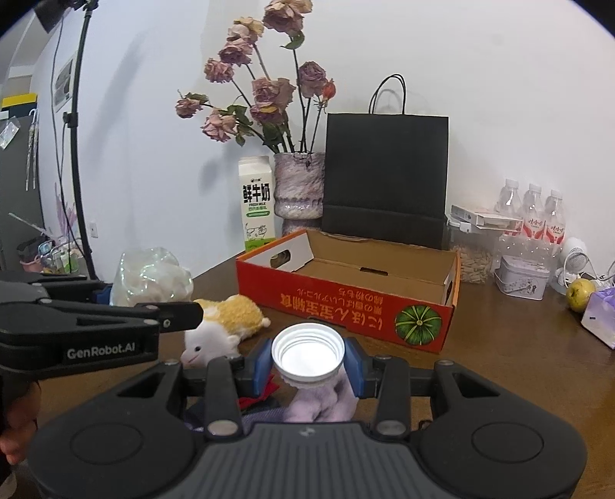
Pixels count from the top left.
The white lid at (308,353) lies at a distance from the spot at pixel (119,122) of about 130.4 cm.
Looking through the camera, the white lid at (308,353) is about 14.1 cm away.
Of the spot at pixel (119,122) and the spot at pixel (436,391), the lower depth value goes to the spot at pixel (436,391).
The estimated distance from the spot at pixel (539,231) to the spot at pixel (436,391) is 61.3 cm.
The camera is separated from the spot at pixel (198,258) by 95.6 cm.
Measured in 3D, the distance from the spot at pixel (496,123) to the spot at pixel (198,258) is 98.1 cm.
